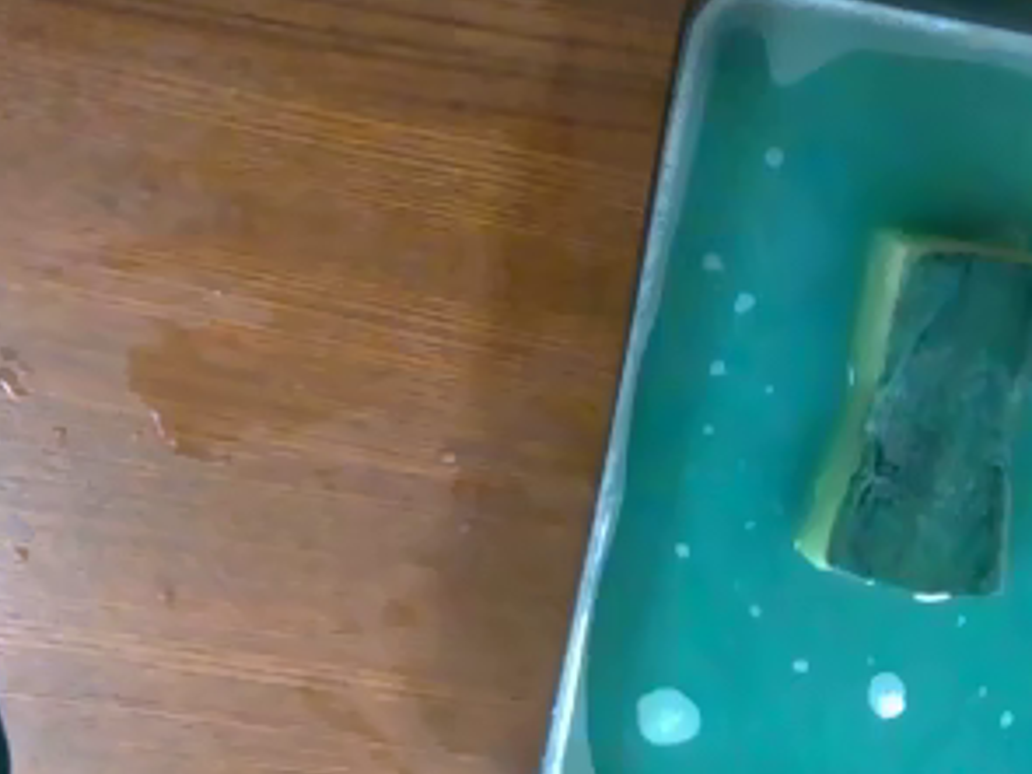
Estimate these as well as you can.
**Give me the width of the rectangular yellow-edged sponge, please.
1) 7.9 cm
2) 4.6 cm
3) 13.7 cm**
2

**Quick question, how long is the rectangular yellow-edged sponge?
1) 18.8 cm
2) 9.4 cm**
2

**Can you tell how far the rectangular yellow-edged sponge is from the camera?
1) 62.1 cm
2) 29.6 cm**
2

